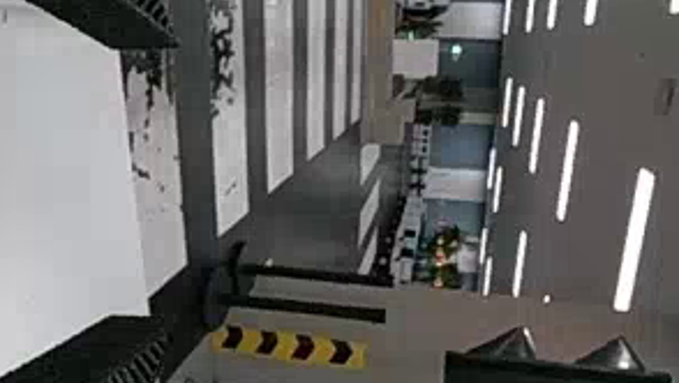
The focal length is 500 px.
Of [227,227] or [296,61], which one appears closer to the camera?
[227,227]

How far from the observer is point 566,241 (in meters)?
5.981

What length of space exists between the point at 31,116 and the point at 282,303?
2.113m

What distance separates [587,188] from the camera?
210.06 inches

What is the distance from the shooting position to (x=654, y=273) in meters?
3.534

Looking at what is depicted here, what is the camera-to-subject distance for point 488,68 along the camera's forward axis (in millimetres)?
13927

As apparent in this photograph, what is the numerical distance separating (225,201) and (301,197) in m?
1.444

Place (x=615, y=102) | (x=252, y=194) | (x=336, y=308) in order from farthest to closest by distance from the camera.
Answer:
(x=615, y=102)
(x=252, y=194)
(x=336, y=308)

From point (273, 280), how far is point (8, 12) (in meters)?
3.003

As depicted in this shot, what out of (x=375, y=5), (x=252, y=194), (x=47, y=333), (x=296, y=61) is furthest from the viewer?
(x=375, y=5)

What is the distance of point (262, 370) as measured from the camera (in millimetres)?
2615

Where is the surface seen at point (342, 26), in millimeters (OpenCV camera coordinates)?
(40, -1687, 5074)

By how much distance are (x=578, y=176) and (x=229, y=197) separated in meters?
4.508

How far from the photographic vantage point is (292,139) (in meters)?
3.716

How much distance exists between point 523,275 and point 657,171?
5.029 metres

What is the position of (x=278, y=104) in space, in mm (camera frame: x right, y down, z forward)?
(-404, -579, 3349)

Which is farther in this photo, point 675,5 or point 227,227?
point 675,5

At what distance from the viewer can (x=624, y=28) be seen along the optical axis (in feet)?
14.910

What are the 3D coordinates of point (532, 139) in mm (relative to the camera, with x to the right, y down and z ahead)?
(3363, -908, 8579)

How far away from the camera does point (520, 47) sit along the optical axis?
427.94 inches

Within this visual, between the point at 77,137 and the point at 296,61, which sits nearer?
the point at 77,137

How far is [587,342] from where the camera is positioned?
8.489 ft

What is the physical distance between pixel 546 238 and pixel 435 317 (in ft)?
15.699
